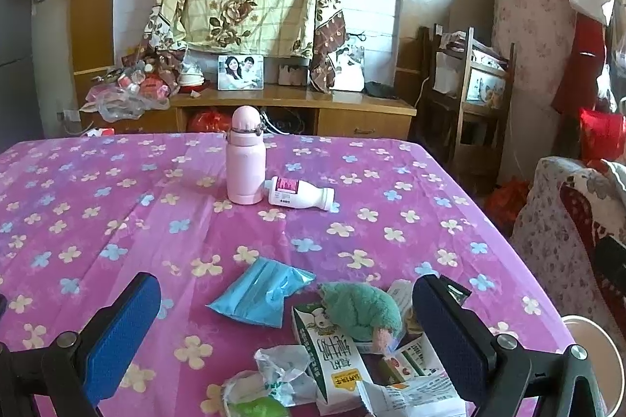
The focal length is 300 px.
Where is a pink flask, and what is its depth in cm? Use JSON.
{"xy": [246, 162], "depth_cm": 49.0}
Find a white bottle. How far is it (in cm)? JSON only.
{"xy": [300, 194], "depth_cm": 50.2}
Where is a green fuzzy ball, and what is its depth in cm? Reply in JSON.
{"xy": [361, 311], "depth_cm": 25.5}
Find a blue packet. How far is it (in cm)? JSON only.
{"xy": [259, 298], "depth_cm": 31.9}
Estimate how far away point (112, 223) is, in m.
0.456
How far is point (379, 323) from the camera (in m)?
0.242
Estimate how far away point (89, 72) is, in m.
1.516
